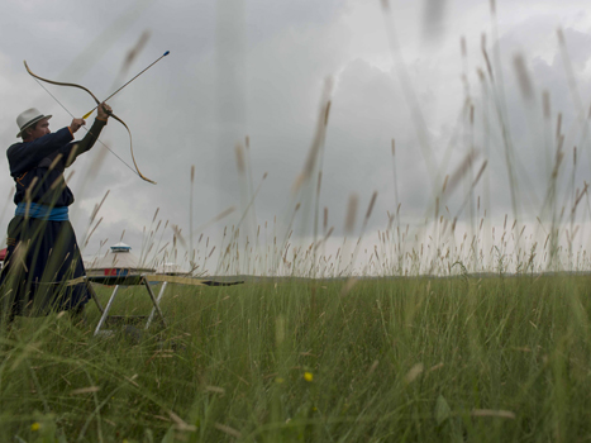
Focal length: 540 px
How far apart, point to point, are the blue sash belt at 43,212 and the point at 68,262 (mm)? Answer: ~494 millimeters
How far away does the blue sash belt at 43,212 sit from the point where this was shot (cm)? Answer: ~452 centimeters
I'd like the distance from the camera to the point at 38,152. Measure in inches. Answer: ~178 inches
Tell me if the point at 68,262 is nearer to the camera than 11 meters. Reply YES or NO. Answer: YES
